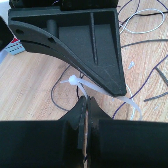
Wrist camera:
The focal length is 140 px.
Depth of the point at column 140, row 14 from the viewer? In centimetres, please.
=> 31.1 cm
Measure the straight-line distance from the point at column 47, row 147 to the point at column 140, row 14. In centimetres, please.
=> 35.8 cm
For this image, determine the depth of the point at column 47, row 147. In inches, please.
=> 1.2 in
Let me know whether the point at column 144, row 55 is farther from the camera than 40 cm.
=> no
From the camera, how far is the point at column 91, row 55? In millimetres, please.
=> 129 mm
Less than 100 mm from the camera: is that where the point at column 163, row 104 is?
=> no
